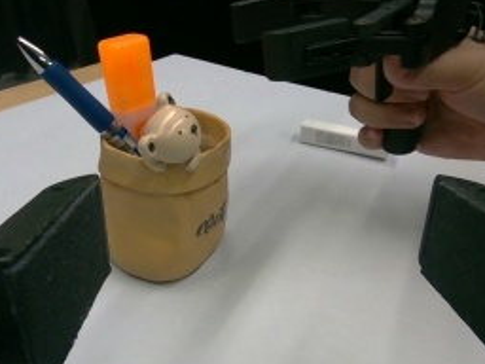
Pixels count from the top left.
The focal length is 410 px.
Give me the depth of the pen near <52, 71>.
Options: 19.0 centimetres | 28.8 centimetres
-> 19.0 centimetres
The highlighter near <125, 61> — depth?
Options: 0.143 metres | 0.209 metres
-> 0.209 metres
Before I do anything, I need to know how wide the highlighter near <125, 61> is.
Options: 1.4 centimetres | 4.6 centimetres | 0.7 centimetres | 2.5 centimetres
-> 2.5 centimetres
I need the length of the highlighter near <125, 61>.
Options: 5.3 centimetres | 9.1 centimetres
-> 5.3 centimetres
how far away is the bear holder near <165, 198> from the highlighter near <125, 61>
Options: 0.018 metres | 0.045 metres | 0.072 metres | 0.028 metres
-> 0.072 metres
